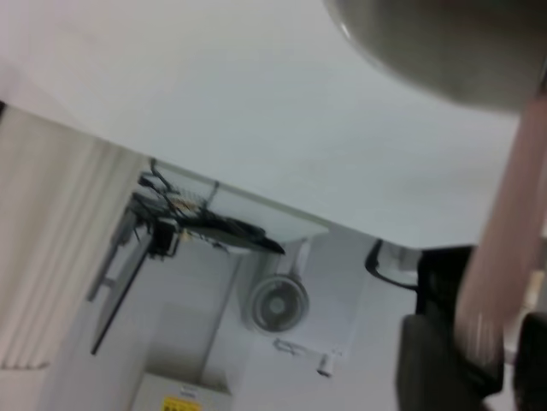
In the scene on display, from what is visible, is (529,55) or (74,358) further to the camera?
(74,358)

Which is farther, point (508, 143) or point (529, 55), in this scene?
point (508, 143)

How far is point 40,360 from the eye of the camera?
0.726m

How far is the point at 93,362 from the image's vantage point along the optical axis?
3.200m

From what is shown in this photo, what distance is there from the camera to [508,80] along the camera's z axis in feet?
0.886

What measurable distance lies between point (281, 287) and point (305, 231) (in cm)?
164.6

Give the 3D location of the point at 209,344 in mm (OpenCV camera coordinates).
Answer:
(-378, 863, 3343)

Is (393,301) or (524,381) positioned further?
(393,301)

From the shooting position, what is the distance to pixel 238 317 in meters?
3.391

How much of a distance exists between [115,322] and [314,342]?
122.8 centimetres

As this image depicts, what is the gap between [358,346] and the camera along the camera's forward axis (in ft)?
11.042

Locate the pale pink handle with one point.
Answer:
(504, 248)

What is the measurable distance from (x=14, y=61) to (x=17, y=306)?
0.334m

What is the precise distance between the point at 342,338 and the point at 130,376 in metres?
1.325

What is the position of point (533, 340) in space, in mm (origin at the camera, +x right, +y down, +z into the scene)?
(60, 30, 120)

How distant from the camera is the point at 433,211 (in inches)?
21.10

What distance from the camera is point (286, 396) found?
339.4cm

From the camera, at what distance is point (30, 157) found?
0.685 meters
